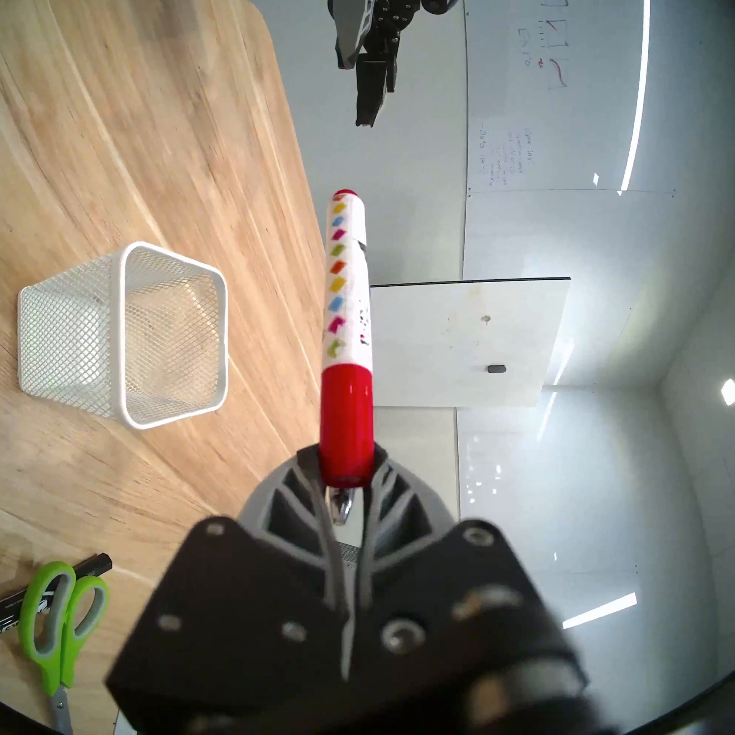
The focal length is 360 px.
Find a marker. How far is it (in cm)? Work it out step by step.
Pixel: (348, 338)
Opposite edges: (322, 339), (371, 339)
Size in pixels = 371 - 322 = 49 px
Actual size ≈ 1.6 cm
Distance from the camera = focal length · actual size / size in pixels = 360 · 1.6 / 49 = 11.8 cm
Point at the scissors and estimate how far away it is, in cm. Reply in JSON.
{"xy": [55, 652], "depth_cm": 17.3}
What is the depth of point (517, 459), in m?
2.61
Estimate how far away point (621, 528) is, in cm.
210.7
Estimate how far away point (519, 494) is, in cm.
242.5
